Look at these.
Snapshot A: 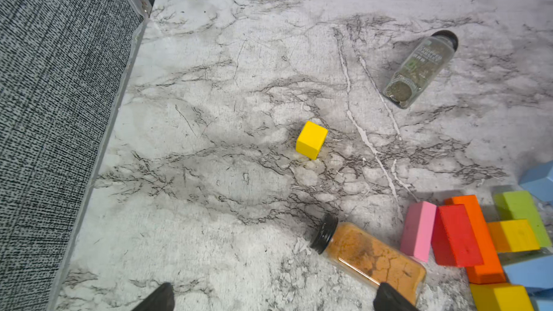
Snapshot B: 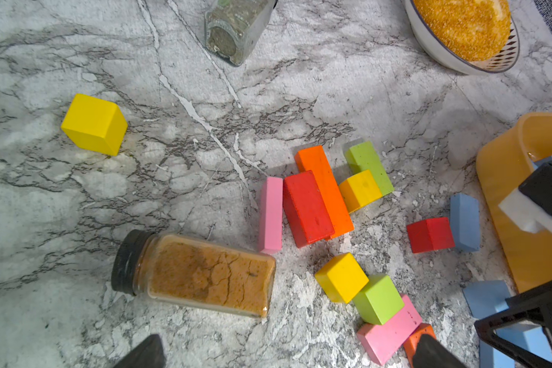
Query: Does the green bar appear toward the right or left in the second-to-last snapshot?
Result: Right
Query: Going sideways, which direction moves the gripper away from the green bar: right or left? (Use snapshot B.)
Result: Left
